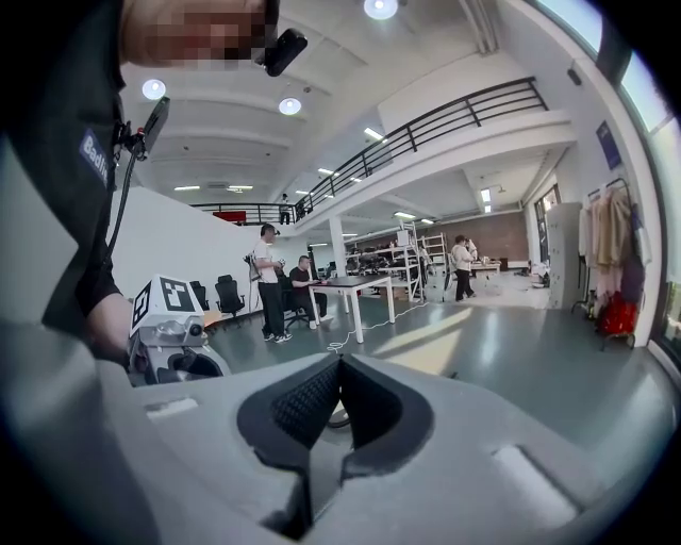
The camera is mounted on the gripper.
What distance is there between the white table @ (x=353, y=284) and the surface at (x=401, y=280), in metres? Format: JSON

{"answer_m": 2.11}

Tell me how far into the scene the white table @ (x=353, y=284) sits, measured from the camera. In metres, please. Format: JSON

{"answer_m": 1.90}

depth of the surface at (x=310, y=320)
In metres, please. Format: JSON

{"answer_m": 2.59}

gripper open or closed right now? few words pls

Closed or nearly closed, tips together

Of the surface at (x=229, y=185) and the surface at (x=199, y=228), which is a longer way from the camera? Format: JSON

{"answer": "surface at (x=229, y=185)"}

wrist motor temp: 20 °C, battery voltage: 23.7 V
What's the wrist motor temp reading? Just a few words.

20 °C

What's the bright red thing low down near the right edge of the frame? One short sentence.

It looks like a red bag or bundle of fabric at the bottom of the rack.

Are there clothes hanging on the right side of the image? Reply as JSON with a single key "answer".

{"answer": "yes"}

